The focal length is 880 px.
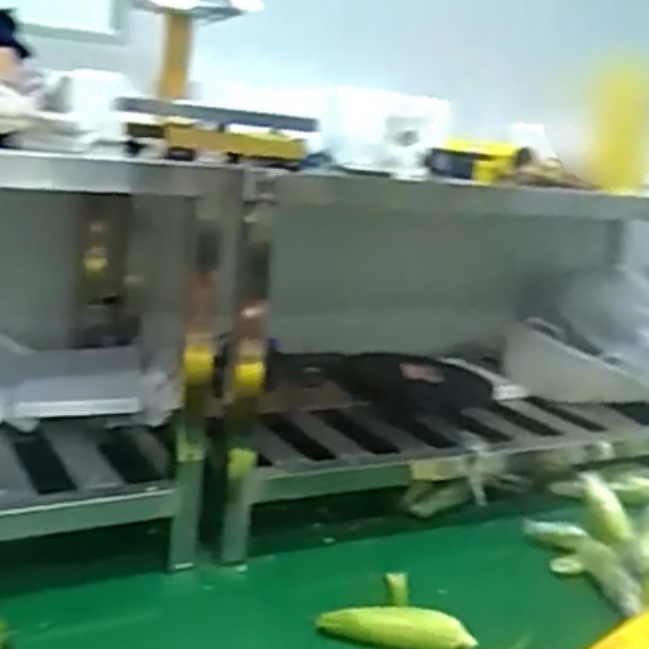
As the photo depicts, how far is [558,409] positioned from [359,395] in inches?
21.19

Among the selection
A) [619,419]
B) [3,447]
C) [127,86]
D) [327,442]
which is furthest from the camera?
[619,419]

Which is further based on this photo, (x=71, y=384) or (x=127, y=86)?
(x=71, y=384)

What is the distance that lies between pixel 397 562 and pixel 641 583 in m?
0.470

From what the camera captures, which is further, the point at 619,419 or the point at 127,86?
the point at 619,419

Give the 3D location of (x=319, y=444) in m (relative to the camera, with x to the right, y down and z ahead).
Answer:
(-0.013, 0.296, 2.204)

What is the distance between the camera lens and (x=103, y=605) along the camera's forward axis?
5.085 feet

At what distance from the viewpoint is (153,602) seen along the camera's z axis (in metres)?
1.612

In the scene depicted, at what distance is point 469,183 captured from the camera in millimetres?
1871

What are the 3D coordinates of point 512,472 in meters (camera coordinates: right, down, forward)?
(0.442, 0.348, 2.128)

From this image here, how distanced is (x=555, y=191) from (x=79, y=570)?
1262 millimetres

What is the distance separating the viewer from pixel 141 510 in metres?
1.619

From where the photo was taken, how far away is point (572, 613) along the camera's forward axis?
1754 mm

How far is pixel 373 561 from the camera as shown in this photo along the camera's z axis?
6.020 feet

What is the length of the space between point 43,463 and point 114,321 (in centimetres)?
48.3

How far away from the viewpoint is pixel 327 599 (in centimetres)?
167.8

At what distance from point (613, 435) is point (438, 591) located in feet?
2.609

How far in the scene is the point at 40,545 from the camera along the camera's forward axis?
156.9 cm

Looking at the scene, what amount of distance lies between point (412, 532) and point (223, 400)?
52.2cm

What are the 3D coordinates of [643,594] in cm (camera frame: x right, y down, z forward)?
(59.5, 50.3, 171.0)

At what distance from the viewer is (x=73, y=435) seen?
1.922m

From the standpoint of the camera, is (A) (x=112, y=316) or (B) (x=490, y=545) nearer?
(B) (x=490, y=545)

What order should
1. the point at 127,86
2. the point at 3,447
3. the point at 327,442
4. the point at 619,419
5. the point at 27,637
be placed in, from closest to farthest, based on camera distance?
the point at 27,637
the point at 127,86
the point at 3,447
the point at 327,442
the point at 619,419
